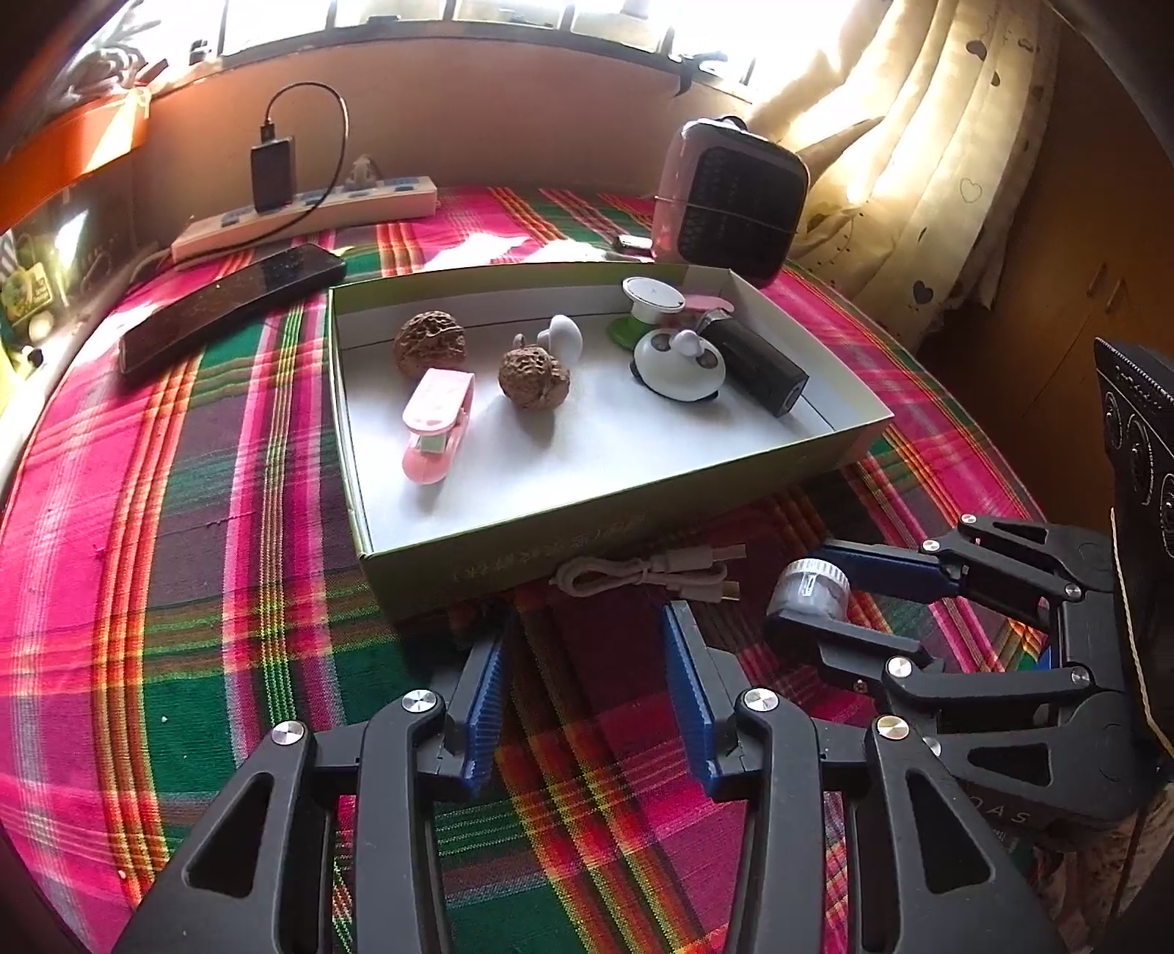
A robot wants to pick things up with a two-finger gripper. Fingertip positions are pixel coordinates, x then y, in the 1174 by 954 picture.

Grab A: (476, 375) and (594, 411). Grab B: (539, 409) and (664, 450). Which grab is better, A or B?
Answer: A

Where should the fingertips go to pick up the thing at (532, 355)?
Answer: [[474, 378], [590, 419]]

